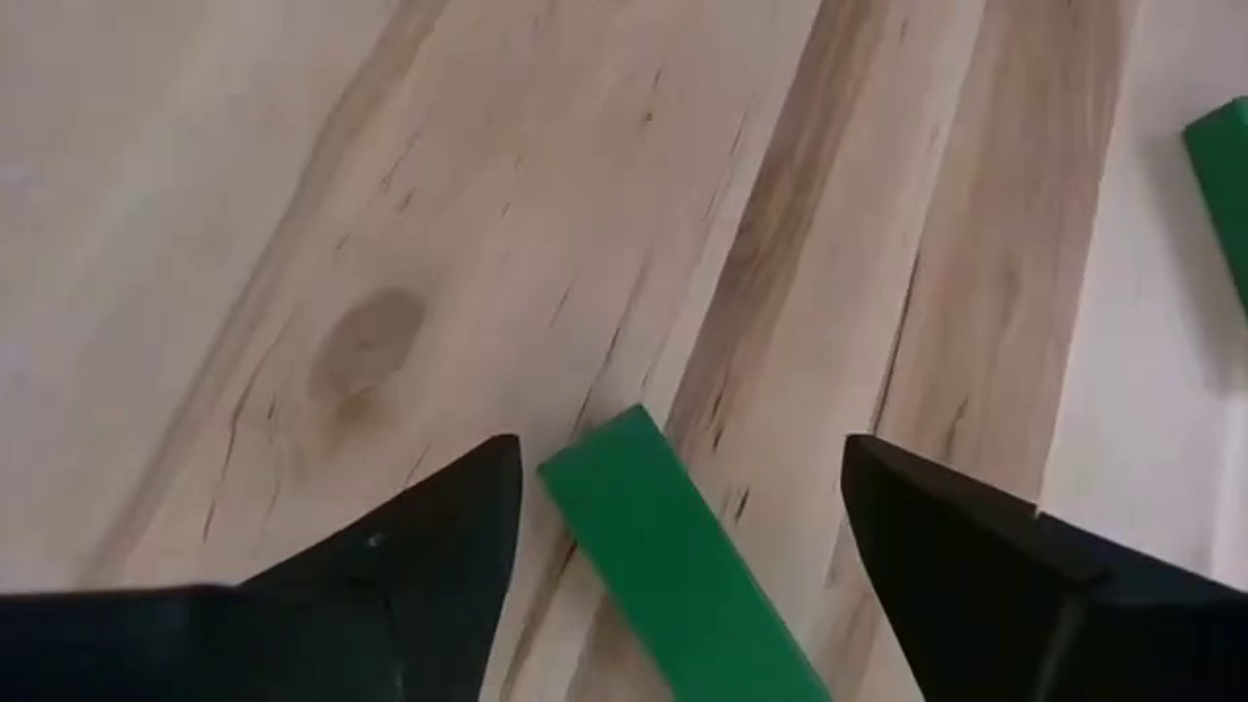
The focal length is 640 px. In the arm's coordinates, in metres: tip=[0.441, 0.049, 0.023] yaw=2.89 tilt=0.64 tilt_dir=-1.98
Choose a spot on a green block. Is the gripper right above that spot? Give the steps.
Green block: pixel (708, 624)
Where the gripper would land: (685, 465)
Offset right in the picture ≈ 0.004 m
Offset up in the picture ≈ -0.029 m
Picture right, in the arm's axes = (cos(yaw), sin(yaw)) = (cos(2.89), sin(2.89)) = (-0.969, 0.249)
Picture up, in the arm's axes = (-sin(yaw), cos(yaw)) = (-0.249, -0.969)
Move = offset right × picture right + offset up × picture up = 0.004 × (-0.969, 0.249) + (-0.029) × (-0.249, -0.969) = (0.003, 0.029) m
Target = tip + move = (0.441, 0.049) + (0.003, 0.029) = (0.444, 0.078) m
Length of the move = √(0.003² + 0.029²) = 0.029 m
Lined up (within 0.02 m)? 0.029 ≥ 0.02, so no
